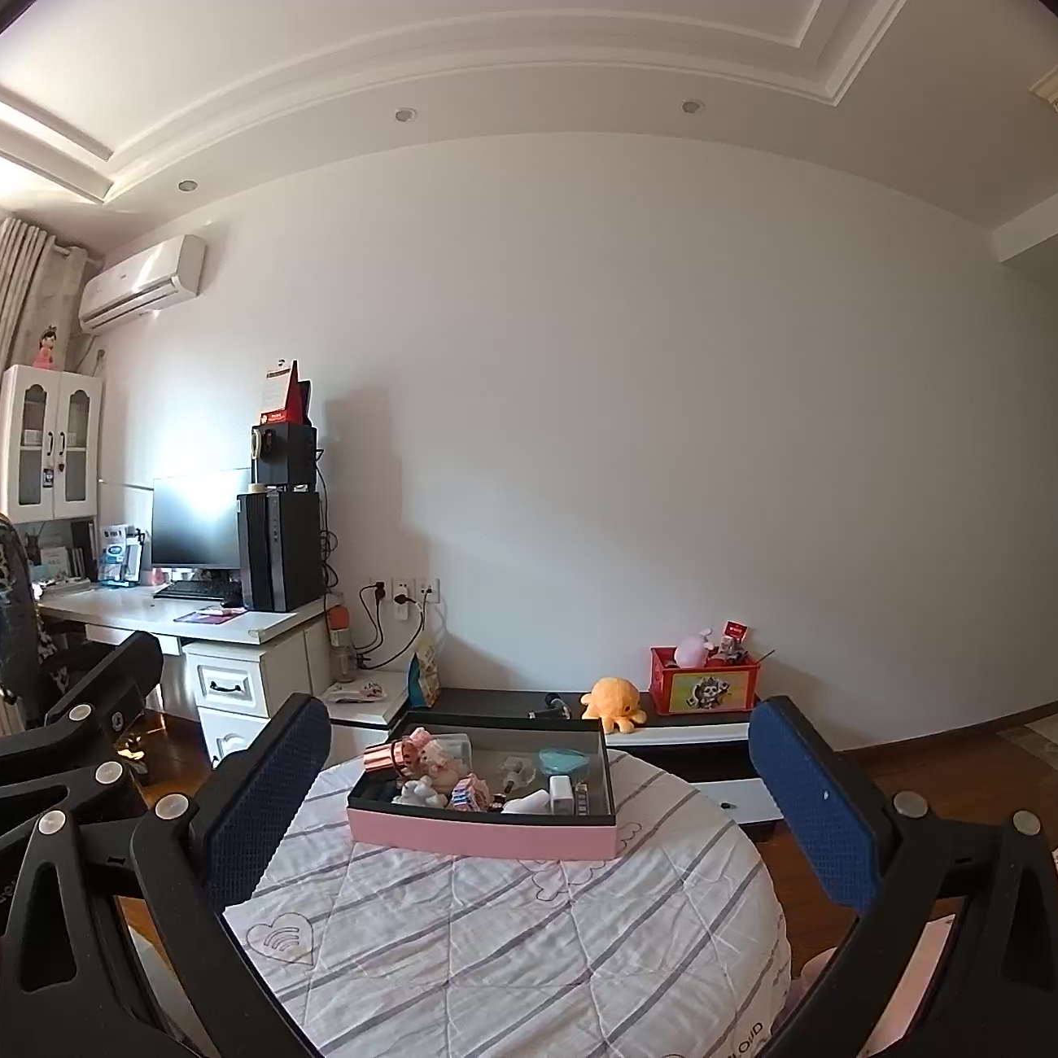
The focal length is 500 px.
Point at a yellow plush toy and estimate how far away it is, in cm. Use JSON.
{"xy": [611, 699], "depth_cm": 140.8}
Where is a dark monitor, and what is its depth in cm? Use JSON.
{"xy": [198, 521], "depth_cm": 155.9}
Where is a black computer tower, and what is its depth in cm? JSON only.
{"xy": [281, 549], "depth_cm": 137.0}
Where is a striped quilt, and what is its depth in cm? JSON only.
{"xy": [512, 920], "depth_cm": 36.0}
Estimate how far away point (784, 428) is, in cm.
159.2
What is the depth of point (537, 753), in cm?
67.5
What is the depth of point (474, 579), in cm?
168.3
